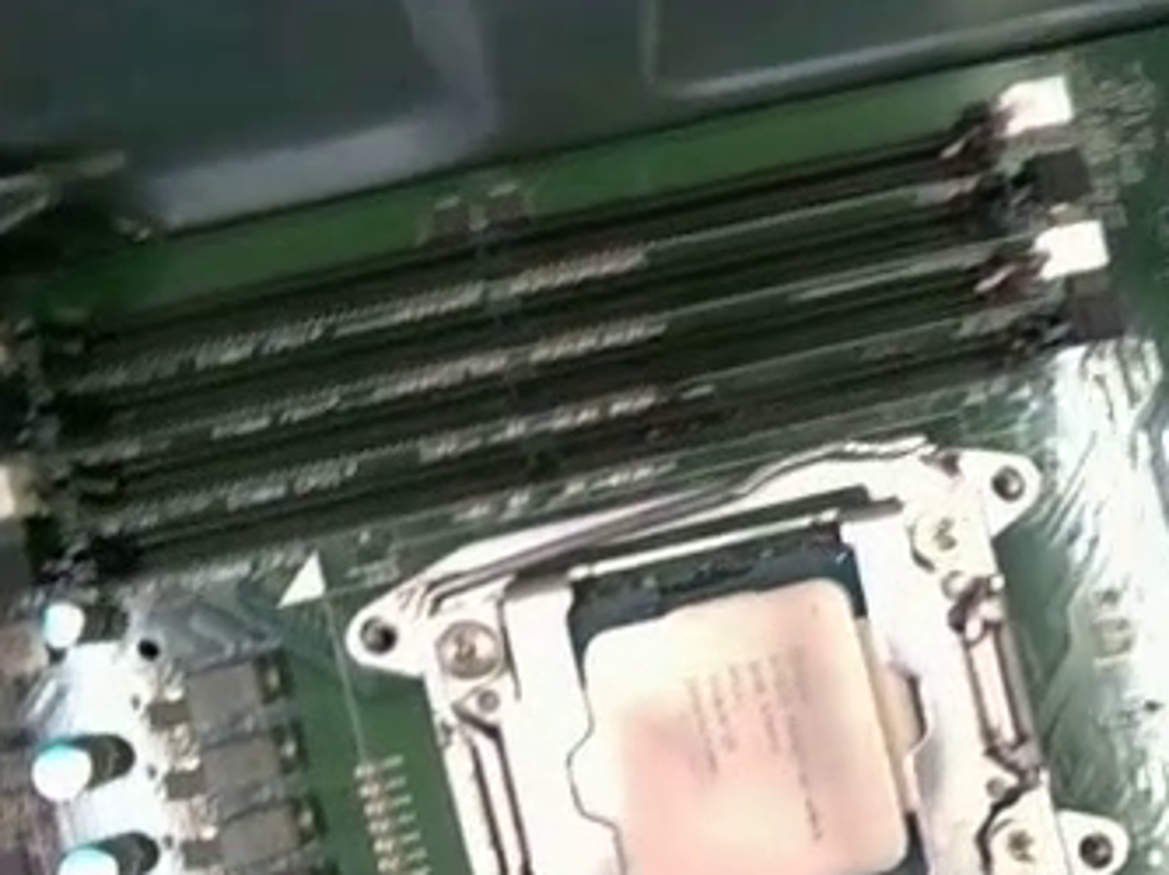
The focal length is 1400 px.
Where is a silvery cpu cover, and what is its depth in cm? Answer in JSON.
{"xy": [547, 859], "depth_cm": 19.5}
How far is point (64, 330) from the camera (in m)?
0.19
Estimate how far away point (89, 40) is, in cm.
14.8
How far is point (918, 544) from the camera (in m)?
0.20
